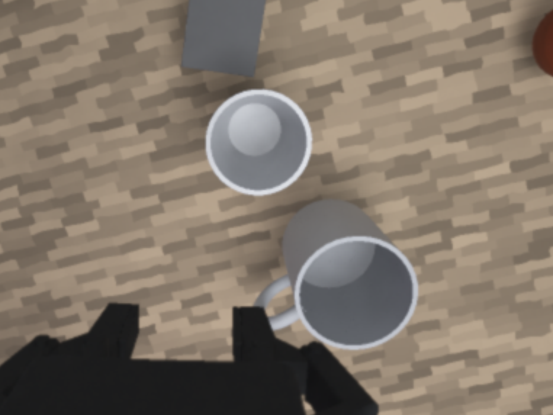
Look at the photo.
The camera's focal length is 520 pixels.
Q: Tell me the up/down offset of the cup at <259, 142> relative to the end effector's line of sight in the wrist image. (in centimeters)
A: up by 3 cm
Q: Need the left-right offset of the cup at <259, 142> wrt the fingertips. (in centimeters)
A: right by 4 cm
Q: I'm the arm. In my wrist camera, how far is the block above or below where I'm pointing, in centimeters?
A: up by 13 cm
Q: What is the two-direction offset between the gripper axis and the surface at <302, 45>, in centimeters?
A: right by 7 cm / up by 10 cm
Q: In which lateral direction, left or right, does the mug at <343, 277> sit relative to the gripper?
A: right
